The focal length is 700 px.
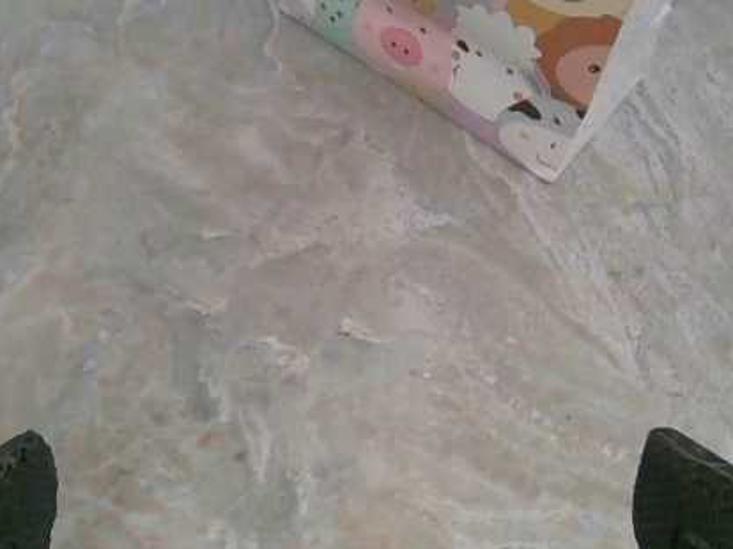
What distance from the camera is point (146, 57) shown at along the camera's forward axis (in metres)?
0.414

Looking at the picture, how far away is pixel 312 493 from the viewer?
0.302 metres

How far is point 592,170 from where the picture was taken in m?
0.393

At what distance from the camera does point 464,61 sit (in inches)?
14.26

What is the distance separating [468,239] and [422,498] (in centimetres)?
13.3

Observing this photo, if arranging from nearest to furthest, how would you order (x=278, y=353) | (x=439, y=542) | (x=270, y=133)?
(x=439, y=542), (x=278, y=353), (x=270, y=133)

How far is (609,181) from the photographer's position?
0.391 m

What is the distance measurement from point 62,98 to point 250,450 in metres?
0.238

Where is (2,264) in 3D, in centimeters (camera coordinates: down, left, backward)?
(-0.5, 18.4, -34.2)

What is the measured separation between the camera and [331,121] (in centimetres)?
39.9

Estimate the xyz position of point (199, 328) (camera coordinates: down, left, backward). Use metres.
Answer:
(0.026, 0.081, -0.334)

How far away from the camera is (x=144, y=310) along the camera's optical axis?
33.6cm

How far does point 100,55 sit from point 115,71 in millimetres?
18

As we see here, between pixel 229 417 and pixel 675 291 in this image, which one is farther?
pixel 675 291

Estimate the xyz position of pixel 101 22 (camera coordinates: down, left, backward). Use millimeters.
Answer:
(-161, 169, -426)

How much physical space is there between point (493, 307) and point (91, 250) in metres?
0.206

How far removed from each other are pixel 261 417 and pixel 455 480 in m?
0.090

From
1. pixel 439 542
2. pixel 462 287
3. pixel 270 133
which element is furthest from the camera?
pixel 270 133

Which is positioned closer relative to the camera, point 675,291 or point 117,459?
point 117,459

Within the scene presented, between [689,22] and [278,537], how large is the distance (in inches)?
16.09

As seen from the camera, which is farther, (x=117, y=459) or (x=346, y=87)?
(x=346, y=87)

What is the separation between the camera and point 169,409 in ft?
1.031

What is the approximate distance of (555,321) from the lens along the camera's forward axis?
0.348m
